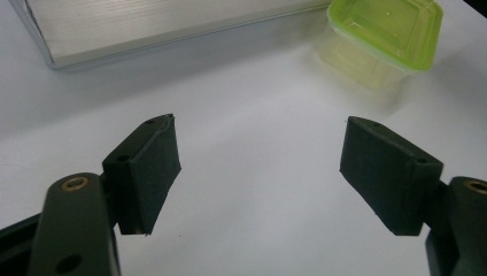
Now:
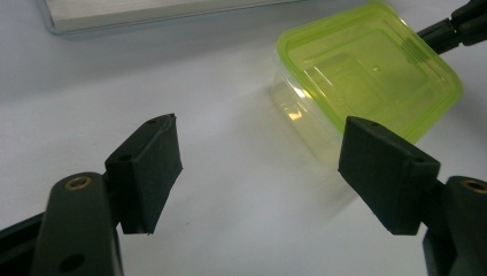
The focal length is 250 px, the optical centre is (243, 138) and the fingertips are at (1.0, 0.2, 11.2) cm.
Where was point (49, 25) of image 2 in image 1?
[50, 62]
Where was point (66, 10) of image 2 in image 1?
[63, 48]
